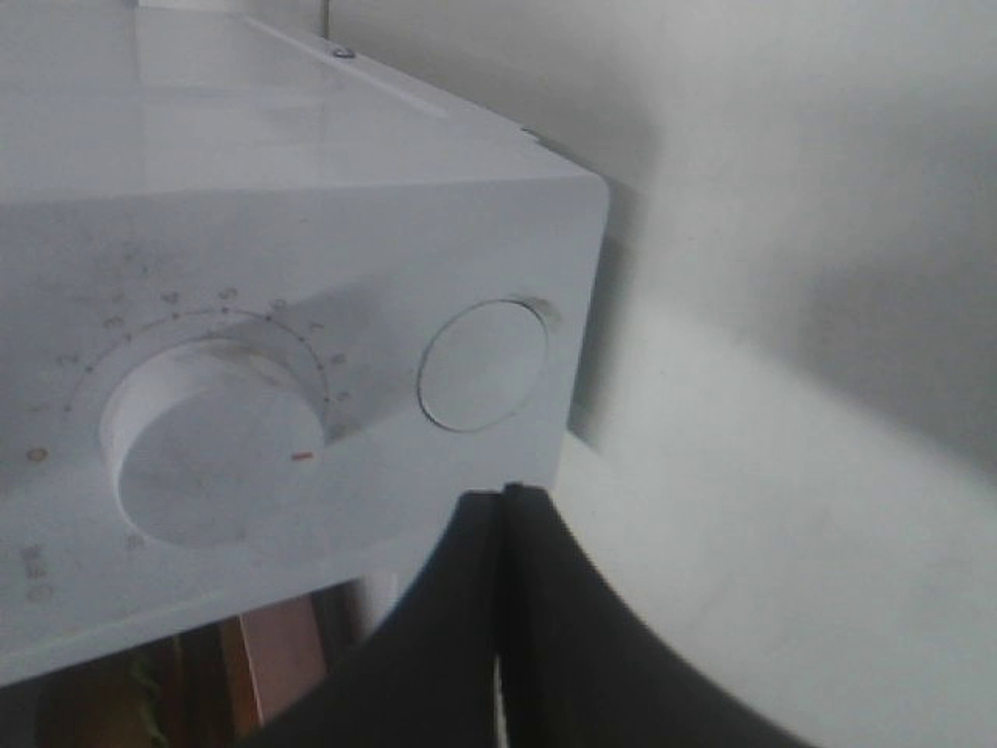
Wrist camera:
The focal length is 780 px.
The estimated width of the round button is 3.5 centimetres.
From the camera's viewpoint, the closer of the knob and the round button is the knob.
